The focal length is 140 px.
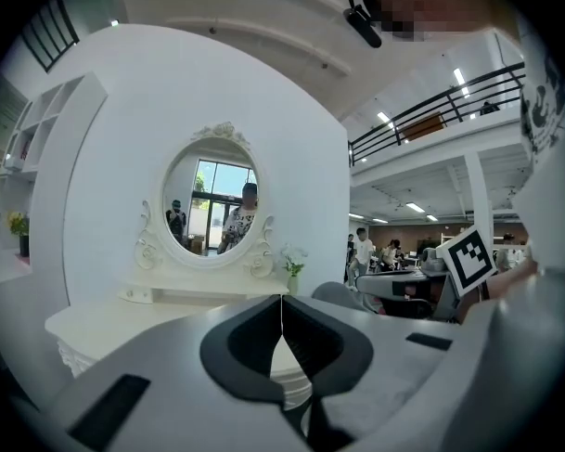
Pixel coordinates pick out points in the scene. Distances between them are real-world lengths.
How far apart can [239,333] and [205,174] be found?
0.72m

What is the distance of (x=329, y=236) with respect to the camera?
0.89 metres

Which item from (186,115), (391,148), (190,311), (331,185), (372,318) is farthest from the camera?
(391,148)

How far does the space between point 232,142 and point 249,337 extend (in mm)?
753

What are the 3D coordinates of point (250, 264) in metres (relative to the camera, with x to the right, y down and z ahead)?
(-0.152, 0.183, 0.635)

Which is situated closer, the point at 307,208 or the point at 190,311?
the point at 190,311

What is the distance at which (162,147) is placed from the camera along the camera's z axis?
49.3 centimetres

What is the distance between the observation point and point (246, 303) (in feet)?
0.29

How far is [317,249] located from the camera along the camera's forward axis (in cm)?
84.7

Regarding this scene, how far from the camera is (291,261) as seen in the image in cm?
60.6

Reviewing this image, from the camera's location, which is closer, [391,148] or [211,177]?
[211,177]

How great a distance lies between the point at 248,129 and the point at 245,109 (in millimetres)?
149

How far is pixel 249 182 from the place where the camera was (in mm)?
682

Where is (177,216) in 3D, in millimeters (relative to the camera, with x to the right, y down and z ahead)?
(-479, -43, 555)

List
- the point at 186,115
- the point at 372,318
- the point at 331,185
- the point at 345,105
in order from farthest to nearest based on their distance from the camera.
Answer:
the point at 345,105 → the point at 331,185 → the point at 186,115 → the point at 372,318

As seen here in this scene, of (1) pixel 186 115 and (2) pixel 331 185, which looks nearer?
(1) pixel 186 115

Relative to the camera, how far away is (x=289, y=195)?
0.77m

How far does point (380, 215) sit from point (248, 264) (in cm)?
547.1

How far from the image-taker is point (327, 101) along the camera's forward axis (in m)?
2.98

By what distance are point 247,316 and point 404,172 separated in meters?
3.43

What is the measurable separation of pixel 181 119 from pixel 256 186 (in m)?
0.54

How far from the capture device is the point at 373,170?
2859 millimetres

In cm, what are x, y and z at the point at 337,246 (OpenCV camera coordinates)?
(37.8, 14.1, 92.4)
